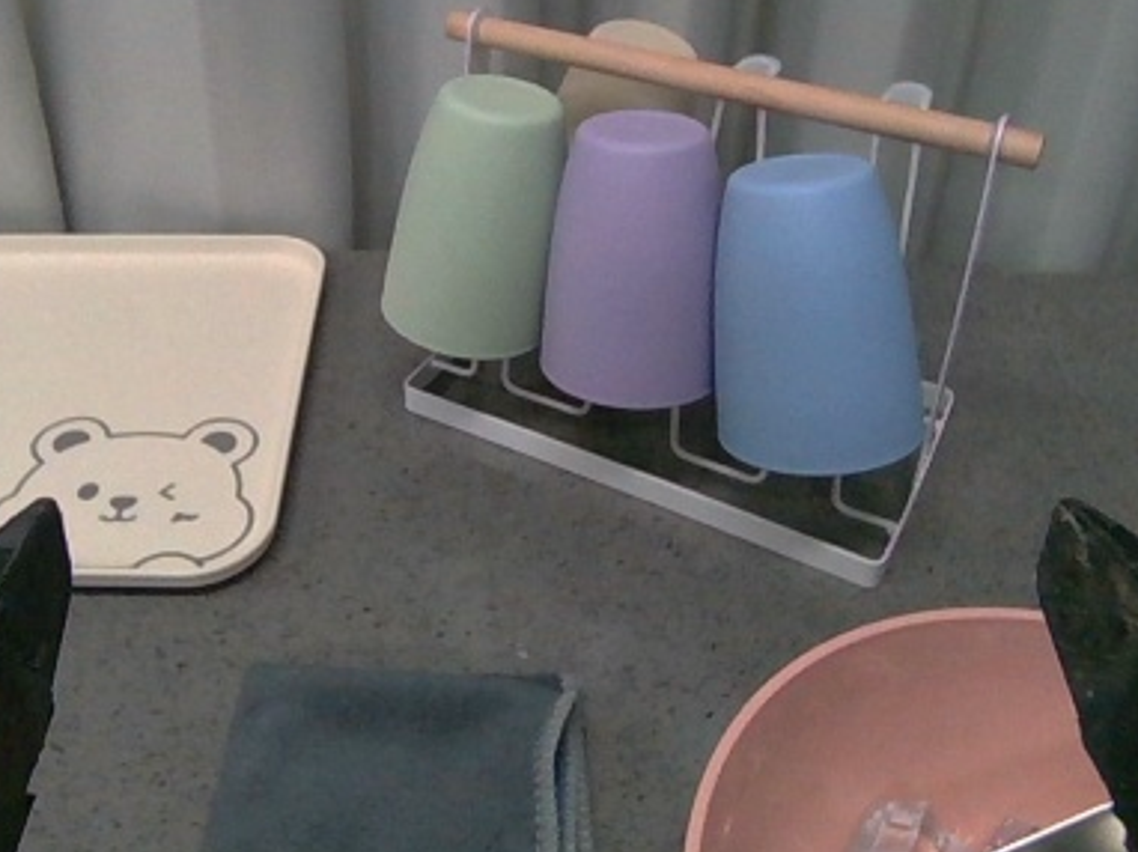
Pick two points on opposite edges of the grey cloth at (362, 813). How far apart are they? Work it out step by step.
Actual size ≈ 12.2 cm
Edge pixels: (210, 813), (588, 813)
Size in the image = 588 − 210 = 378 px
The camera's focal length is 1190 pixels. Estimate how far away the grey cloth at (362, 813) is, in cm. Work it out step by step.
Distance from the camera = focal length × actual size ÷ size in the image = 1190 × 12.2 ÷ 378 = 38.4 cm
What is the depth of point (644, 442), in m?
0.540
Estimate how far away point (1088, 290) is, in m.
0.673
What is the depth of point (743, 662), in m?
0.441
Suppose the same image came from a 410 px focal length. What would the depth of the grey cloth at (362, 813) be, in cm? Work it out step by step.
Distance from the camera = focal length × actual size ÷ size in the image = 410 × 12.2 ÷ 378 = 13.2 cm
